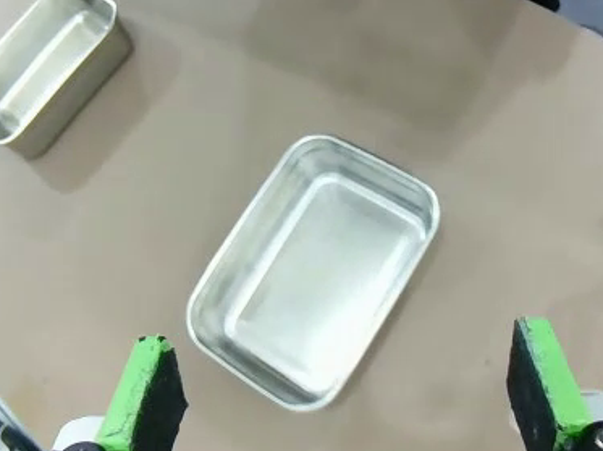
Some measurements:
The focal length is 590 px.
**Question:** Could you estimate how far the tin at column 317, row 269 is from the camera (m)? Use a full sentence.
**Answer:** The depth of the tin at column 317, row 269 is 0.468 m.

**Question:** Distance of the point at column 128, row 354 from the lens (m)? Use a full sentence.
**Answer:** The distance between the lens and the point at column 128, row 354 is 0.484 m.

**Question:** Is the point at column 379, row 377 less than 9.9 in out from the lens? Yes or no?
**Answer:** no

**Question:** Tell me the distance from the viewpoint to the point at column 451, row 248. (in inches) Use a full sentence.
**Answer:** The distance from the camera to the point at column 451, row 248 is 17.7 in.

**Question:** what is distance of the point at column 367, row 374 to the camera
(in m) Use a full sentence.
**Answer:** Measured from the camera, the point at column 367, row 374 is 0.436 m away.

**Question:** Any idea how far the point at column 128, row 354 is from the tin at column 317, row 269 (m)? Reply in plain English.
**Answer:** Straight-line distance, the point at column 128, row 354 to the tin at column 317, row 269: 0.179 m.

